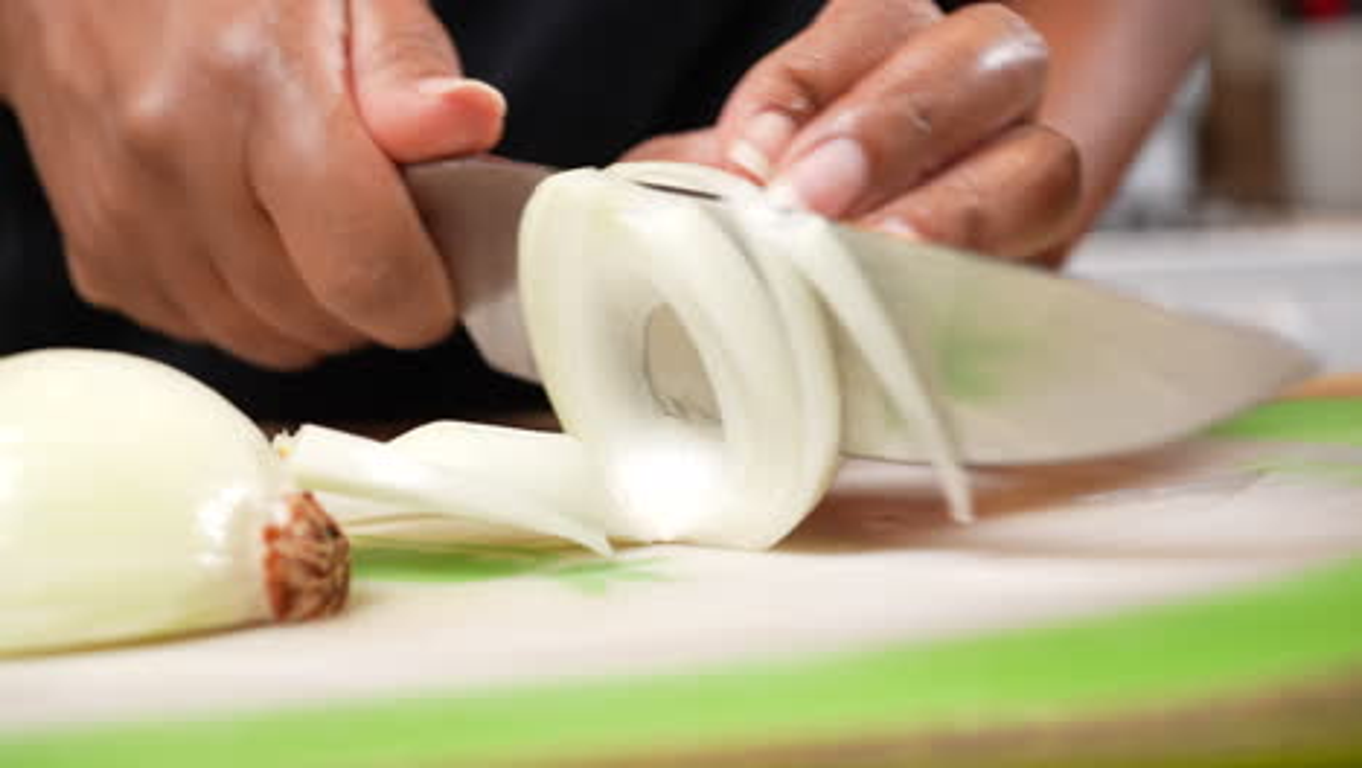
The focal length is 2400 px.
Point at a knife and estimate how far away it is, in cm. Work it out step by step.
Position in the image: (947, 315)
Edge pixels: (432, 237), (1305, 376)
Apparent span = √((1305 − 432)² + (376 − 237)²) = 884 px
Real span ≈ 18.5 cm
Depth = focal length × real span / apparent span = 2400 × 18.5 / 884 = 50.2 cm
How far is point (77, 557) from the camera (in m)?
0.440
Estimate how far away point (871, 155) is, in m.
0.544
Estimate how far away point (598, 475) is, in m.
0.510
